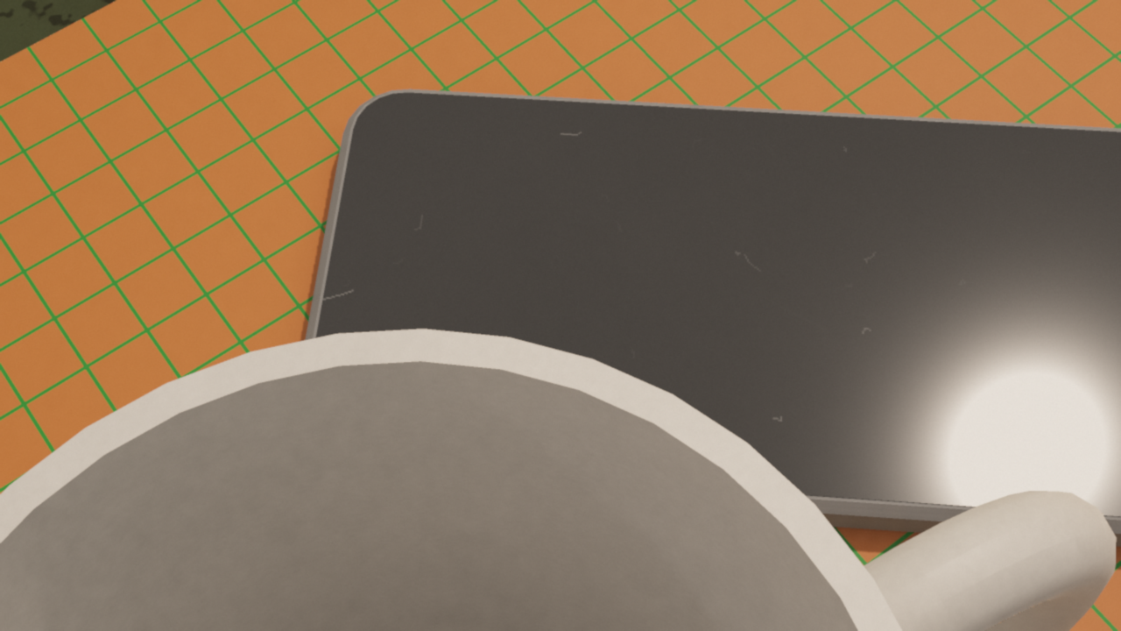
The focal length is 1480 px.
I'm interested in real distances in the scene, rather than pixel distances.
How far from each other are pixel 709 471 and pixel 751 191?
12.9 cm

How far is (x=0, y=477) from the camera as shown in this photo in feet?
0.748

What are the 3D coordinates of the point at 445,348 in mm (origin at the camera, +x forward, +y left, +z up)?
(122, 9, -3)

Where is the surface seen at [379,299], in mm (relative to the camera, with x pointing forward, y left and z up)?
(233, 28, 3)

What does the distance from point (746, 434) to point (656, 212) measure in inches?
1.62

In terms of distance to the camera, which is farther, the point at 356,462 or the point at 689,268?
the point at 689,268

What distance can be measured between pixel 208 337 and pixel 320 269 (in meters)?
0.021

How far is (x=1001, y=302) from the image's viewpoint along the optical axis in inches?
9.09

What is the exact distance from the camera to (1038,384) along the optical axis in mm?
224

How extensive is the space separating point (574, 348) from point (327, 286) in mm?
40

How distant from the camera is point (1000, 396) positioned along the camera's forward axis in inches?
8.79

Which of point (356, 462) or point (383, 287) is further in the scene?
point (383, 287)

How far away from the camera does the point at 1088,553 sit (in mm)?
133

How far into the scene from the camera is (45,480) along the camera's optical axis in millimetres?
116

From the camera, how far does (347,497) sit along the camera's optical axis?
144 mm

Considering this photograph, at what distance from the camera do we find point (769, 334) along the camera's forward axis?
229 mm

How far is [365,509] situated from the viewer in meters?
0.148

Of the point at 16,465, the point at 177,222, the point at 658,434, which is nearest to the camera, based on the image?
the point at 658,434

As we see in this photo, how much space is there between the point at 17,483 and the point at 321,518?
0.121 ft

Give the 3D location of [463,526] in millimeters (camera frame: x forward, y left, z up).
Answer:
(154, 10, -22)

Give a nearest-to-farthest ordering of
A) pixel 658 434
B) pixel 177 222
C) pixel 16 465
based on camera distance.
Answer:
pixel 658 434
pixel 16 465
pixel 177 222

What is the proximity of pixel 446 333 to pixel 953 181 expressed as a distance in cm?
14.2
